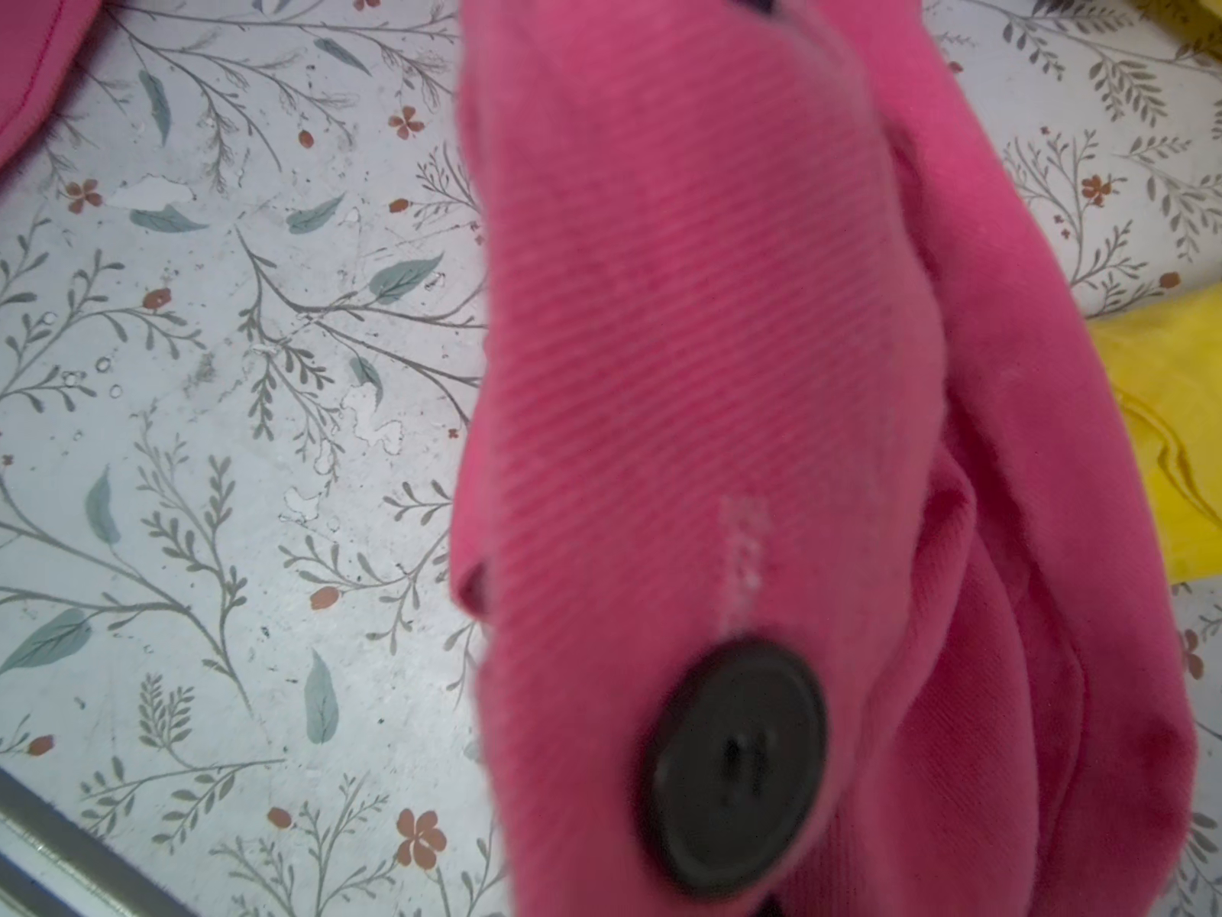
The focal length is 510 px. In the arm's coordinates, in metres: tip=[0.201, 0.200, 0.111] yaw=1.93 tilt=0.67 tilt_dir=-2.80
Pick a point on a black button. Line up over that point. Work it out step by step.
Black button: at (708, 826)
Where the gripper would land: (652, 651)
Gap right in the image ≈ 0.005 m
Gap up in the image ≈ 0.002 m
Image right, in the arm's axes = (cos(yaw), sin(yaw)) = (cos(1.93), sin(1.93)) = (-0.352, 0.936)
Image up, in the arm's axes = (-sin(yaw), cos(yaw)) = (-0.936, -0.352)
Move = gap right × image right + gap up × image up = 0.005 × (-0.352, 0.936) + 0.002 × (-0.936, -0.352) = (-0.004, 0.004) m
New position = tip + move = (0.201, 0.200) + (-0.004, 0.004) = (0.197, 0.204) m
Distance to move = √((-0.004)² + 0.004²) = 0.006 m
Already lined up (within 0.02 m)? 0.006 < 0.02, so yes
